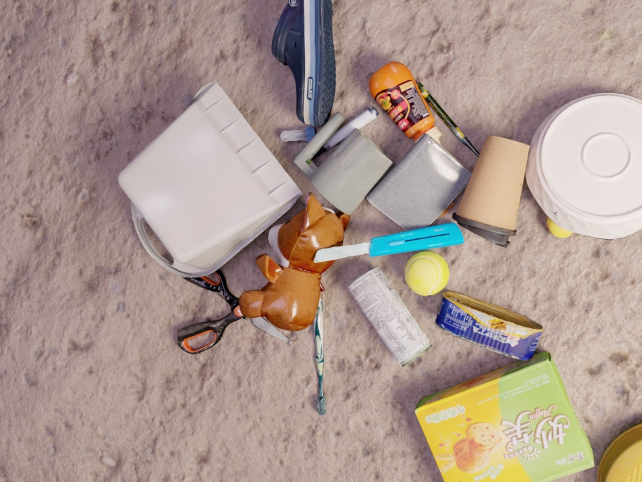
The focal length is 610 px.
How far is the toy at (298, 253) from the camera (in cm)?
90.5
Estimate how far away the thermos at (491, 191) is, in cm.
85.3
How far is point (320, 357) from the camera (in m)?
0.955
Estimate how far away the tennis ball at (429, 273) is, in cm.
89.5
